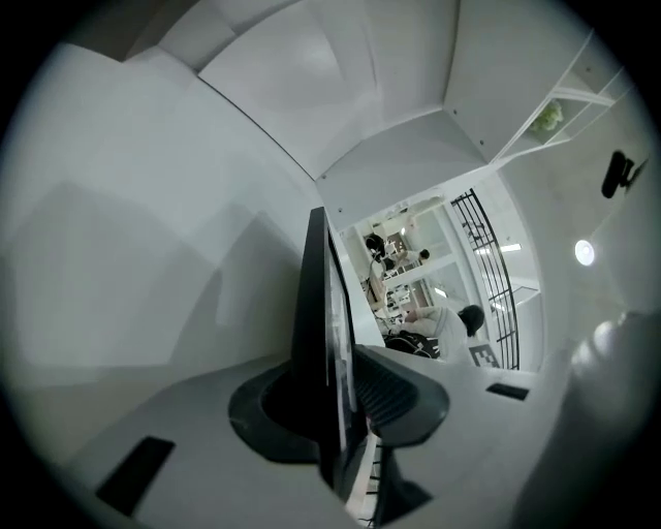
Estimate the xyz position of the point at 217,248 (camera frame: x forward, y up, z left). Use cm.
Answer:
(9.0, 1.3, 7.8)

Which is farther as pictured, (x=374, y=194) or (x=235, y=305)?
(x=374, y=194)

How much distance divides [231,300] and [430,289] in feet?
15.13

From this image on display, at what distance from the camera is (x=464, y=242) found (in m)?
2.97

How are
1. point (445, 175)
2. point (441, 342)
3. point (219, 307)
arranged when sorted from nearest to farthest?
point (219, 307), point (445, 175), point (441, 342)

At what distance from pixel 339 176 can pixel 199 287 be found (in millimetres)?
473

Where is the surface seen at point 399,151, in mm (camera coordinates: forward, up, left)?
(371, 338, -190)

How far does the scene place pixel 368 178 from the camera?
1.334ft

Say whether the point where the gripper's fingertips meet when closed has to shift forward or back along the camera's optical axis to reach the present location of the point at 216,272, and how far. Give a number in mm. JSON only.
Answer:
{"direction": "back", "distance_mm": 26}

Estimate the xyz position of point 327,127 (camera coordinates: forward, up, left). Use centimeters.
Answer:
(30.4, 34.1, 1.4)

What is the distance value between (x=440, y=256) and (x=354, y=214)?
400.0 cm

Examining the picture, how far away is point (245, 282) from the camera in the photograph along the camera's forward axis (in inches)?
4.02

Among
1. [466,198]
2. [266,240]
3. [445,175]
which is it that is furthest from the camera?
[466,198]

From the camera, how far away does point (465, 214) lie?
3174 millimetres

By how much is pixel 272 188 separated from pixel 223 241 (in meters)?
0.13

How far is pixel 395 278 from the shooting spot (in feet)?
11.81

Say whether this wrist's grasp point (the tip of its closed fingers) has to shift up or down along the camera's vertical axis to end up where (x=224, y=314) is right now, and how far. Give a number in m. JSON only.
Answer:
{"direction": "up", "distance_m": 0.026}

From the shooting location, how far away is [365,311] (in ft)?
1.20

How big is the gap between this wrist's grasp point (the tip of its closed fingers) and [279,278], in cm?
7.7

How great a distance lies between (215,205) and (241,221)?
26 mm

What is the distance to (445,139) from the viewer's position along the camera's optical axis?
1.052 ft

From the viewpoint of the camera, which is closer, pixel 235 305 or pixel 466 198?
pixel 235 305

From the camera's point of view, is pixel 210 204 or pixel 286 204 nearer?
pixel 210 204

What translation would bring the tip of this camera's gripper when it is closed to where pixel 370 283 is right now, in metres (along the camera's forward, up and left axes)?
(1.007, -0.064, -0.260)

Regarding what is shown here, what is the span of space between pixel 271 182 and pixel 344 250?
0.27m

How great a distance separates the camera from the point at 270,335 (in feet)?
0.33

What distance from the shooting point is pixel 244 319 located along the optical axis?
8.9 centimetres
